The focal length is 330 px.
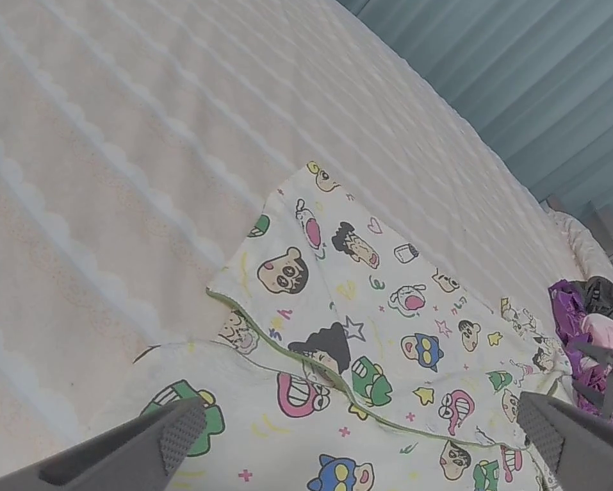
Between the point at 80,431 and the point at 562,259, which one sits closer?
the point at 80,431

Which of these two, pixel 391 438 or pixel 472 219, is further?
pixel 472 219

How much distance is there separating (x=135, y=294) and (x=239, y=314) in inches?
2.95

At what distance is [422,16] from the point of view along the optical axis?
120.8cm

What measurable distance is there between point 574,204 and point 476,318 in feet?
5.428

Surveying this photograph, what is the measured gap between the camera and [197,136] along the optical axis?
321 millimetres

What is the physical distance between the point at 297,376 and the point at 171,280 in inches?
4.42

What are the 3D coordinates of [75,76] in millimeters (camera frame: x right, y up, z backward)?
(-226, 157, -270)

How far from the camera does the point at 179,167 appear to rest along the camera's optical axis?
288 mm

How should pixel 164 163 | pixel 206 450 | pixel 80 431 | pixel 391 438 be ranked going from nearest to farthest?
1. pixel 80 431
2. pixel 206 450
3. pixel 391 438
4. pixel 164 163

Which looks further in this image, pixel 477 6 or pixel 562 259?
pixel 477 6

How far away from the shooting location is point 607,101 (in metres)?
1.054

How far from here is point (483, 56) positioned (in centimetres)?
119.9

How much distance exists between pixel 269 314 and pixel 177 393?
0.090 meters

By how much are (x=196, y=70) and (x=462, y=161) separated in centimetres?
68.7

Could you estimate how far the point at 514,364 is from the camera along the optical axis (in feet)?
1.258

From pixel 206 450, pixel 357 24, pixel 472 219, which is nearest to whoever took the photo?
pixel 206 450

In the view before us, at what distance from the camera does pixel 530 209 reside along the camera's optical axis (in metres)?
0.988

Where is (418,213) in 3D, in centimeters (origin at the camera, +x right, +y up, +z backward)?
(17.1, 4.9, -49.0)

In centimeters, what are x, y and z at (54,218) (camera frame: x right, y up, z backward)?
(-17.4, 1.7, -20.4)

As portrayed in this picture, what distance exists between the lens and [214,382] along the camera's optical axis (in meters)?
0.204

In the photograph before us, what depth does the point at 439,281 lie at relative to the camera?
401 millimetres

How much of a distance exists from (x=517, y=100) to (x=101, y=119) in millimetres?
1597
